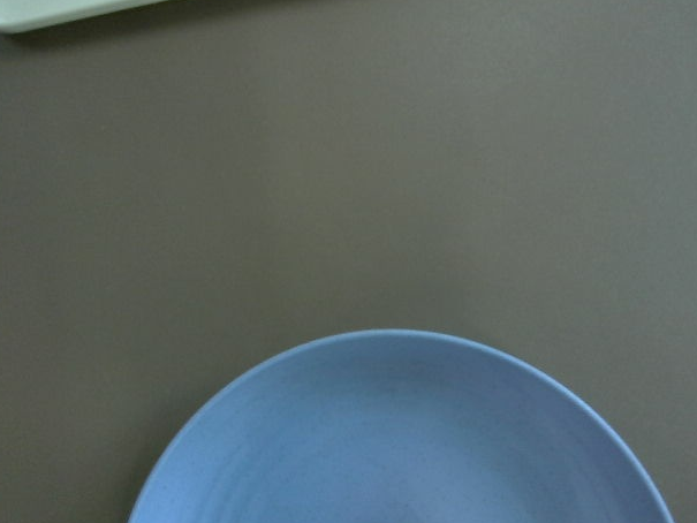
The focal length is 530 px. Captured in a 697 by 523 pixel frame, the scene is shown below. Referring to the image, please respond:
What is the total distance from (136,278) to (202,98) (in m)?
0.10

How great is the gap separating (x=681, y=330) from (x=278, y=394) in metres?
0.18

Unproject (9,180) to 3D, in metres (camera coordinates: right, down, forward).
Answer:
(-0.174, -0.042, 0.275)

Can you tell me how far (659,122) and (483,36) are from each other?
92mm

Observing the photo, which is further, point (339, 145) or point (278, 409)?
point (339, 145)

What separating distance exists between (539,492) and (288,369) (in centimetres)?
12.0

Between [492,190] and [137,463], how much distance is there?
0.690 feet

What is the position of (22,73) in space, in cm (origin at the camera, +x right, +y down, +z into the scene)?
(-17.2, -9.9, 28.1)

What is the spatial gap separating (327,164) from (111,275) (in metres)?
0.12

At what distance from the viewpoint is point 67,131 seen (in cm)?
27.5

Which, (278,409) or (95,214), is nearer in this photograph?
(278,409)

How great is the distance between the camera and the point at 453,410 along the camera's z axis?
23.3 cm

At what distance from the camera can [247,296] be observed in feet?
0.84

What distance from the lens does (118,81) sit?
27.5 centimetres

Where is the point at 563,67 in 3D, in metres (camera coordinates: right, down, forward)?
(0.103, -0.093, 0.253)

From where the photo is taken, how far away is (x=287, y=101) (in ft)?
0.87

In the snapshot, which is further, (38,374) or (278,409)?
(38,374)

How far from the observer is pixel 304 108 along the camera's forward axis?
0.865 feet

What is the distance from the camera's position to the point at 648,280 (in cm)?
23.8

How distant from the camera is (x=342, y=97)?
0.26 metres

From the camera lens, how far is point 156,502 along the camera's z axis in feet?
0.72
